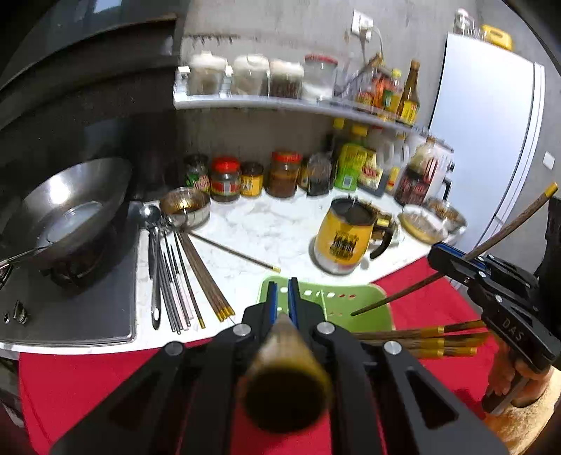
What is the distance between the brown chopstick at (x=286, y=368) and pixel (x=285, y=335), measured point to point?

1.5 cm

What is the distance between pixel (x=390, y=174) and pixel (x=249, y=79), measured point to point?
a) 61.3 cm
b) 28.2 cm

a)

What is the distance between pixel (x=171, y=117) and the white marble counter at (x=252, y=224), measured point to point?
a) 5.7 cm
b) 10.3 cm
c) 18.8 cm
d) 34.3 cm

d)

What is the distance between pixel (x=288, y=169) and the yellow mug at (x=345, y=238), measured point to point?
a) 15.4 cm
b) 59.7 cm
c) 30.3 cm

c)

